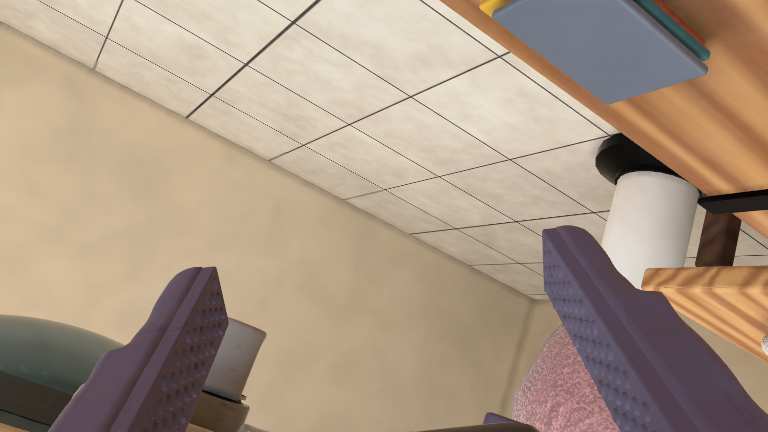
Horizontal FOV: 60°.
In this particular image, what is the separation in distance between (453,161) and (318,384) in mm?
1639

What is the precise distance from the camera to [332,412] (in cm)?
378.3

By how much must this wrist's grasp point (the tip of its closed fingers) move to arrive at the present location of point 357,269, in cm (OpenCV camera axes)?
(-15.7, 30.3, 377.3)

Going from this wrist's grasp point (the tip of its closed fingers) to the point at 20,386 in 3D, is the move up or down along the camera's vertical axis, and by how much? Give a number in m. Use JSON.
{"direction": "down", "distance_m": 0.074}

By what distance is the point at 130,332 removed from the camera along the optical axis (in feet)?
10.772

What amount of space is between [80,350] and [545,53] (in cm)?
38.0

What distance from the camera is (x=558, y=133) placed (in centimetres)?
231.0

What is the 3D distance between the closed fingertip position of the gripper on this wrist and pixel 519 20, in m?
0.357

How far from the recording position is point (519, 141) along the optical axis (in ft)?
8.089

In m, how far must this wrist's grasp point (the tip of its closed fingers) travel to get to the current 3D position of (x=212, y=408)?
0.275

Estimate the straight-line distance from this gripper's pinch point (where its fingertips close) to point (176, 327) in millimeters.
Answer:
53

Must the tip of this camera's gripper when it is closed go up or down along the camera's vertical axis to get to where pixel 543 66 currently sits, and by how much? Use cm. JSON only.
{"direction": "up", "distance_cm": 14.5}

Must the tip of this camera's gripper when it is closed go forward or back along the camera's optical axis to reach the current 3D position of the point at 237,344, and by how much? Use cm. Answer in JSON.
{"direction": "forward", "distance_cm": 24.9}

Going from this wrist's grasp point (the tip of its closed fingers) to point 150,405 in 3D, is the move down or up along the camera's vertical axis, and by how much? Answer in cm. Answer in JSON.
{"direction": "down", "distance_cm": 1.7}

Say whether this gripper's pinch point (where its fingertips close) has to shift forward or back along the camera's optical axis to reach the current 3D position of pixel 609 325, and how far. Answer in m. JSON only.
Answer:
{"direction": "back", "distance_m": 0.049}

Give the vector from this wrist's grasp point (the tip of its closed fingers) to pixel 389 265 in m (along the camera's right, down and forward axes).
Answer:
(0.034, 0.287, 3.885)

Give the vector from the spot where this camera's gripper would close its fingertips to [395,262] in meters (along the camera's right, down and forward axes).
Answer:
(0.071, 0.270, 3.908)

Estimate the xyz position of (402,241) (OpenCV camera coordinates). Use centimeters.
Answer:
(11.5, 15.8, 411.4)

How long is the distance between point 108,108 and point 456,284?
2.307 m

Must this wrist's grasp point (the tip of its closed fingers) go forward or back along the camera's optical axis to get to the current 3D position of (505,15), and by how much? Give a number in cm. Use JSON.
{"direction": "forward", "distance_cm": 30.7}
